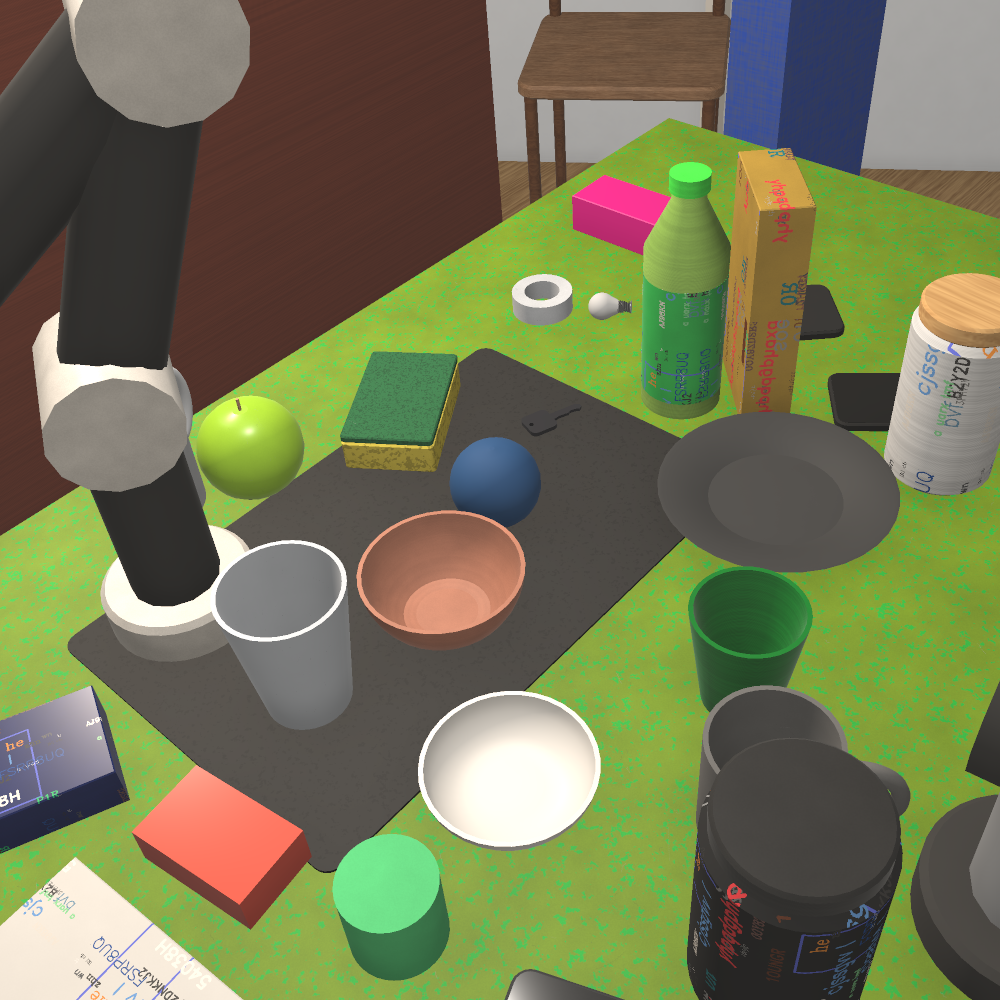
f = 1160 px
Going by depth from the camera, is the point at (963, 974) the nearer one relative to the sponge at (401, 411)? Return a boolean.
True
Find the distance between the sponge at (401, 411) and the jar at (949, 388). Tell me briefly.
Around 40.3 cm.
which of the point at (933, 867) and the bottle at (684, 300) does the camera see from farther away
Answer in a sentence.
The bottle at (684, 300) is deeper.
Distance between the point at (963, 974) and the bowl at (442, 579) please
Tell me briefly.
Just about 40.5 cm.
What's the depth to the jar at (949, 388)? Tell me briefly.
78.8 cm.
